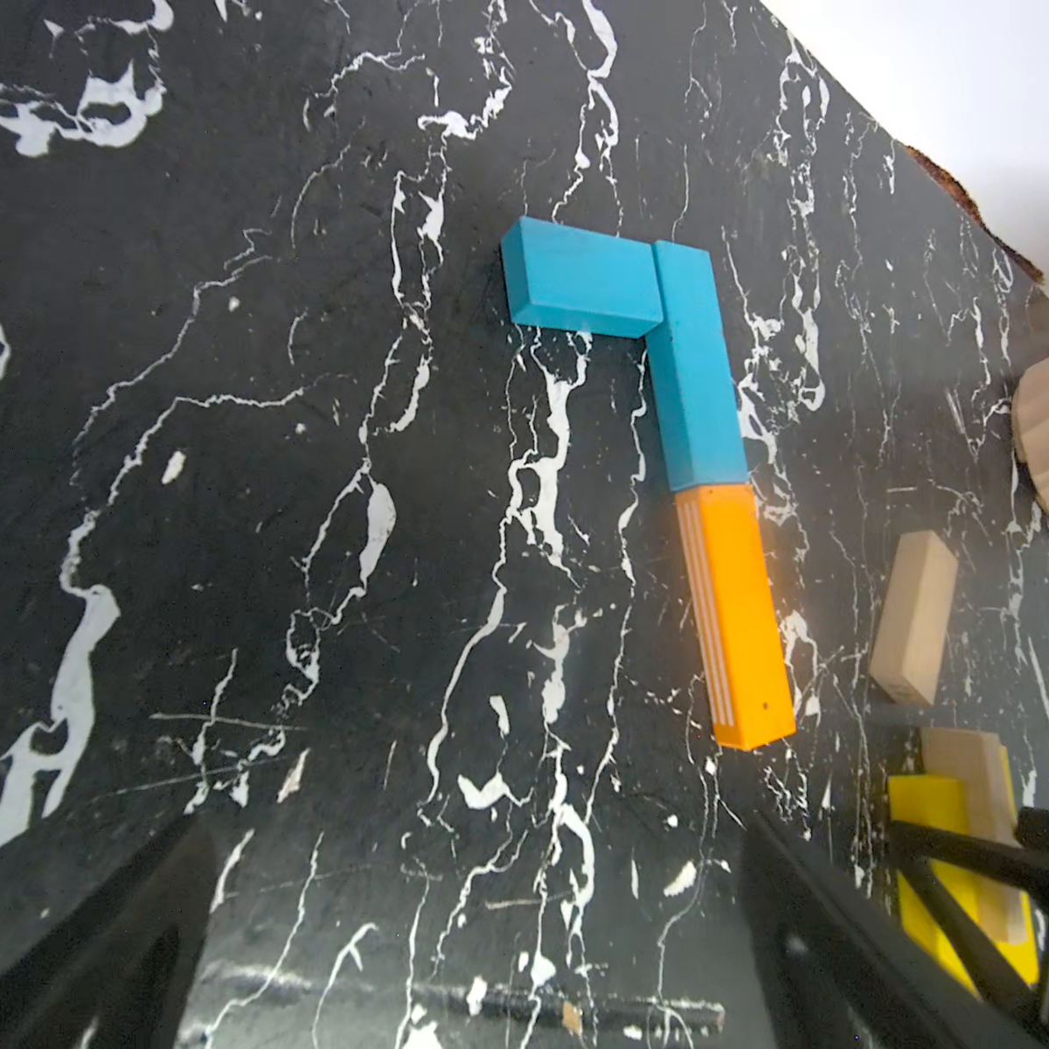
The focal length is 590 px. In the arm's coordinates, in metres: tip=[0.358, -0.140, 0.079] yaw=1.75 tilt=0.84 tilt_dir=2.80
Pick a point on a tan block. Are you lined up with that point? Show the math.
Tan block: pixel (908, 649)
Going straight down, the gripper lands at: (352, 772)
Offset right in the picture ≈ 0.238 m
Offset up in the picture ≈ 0.029 m
Picture right, in the arm's axes = (cos(yaw), sin(yaw)) = (cos(1.75), sin(1.75)) = (-0.178, 0.984)
Picture up, in the arm's axes = (-sin(yaw), cos(yaw)) = (-0.984, -0.178)
Move = offset right · picture right + offset up · picture up = 0.238 · (-0.178, 0.984) + 0.029 · (-0.984, -0.178) = (-0.071, 0.229) m
New position = tip + move = (0.358, -0.140) + (-0.071, 0.229) = (0.287, 0.089) m
Distance to move = √((-0.071)² + 0.229²) = 0.240 m
Lined up (within 0.02 m)? 0.240 ≥ 0.02, so no
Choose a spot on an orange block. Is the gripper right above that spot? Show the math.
Orange block: pixel (739, 635)
Going straight down, the gripper lands at: (352, 772)
Offset right in the picture ≈ 0.134 m
Offset up in the picture ≈ 0.034 m
Picture right, in the arm's axes = (cos(yaw), sin(yaw)) = (cos(1.75), sin(1.75)) = (-0.178, 0.984)
Picture up, in the arm's axes = (-sin(yaw), cos(yaw)) = (-0.984, -0.178)
Move = offset right · picture right + offset up · picture up = 0.134 · (-0.178, 0.984) + 0.034 · (-0.984, -0.178) = (-0.057, 0.126) m
New position = tip + move = (0.358, -0.140) + (-0.057, 0.126) = (0.301, -0.014) m
Distance to move = √((-0.057)² + 0.126²) = 0.138 m
Lined up (within 0.02 m)? 0.138 ≥ 0.02, so no
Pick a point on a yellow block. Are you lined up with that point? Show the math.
Yellow block: pixel (926, 799)
Going straight down, the gripper lands at: (352, 772)
Offset right in the picture ≈ 0.239 m
Offset up in the picture ≈ -0.028 m
Picture right, in the arm's axes = (cos(yaw), sin(yaw)) = (cos(1.75), sin(1.75)) = (-0.178, 0.984)
Picture up, in the arm's axes = (-sin(yaw), cos(yaw)) = (-0.984, -0.178)
Move = offset right · picture right + offset up · picture up = 0.239 · (-0.178, 0.984) + (-0.028) · (-0.984, -0.178) = (-0.015, 0.240) m
New position = tip + move = (0.358, -0.140) + (-0.015, 0.240) = (0.343, 0.100) m
Distance to move = √((-0.015)² + 0.240²) = 0.240 m
Lined up (within 0.02 m)? 0.240 ≥ 0.02, so no
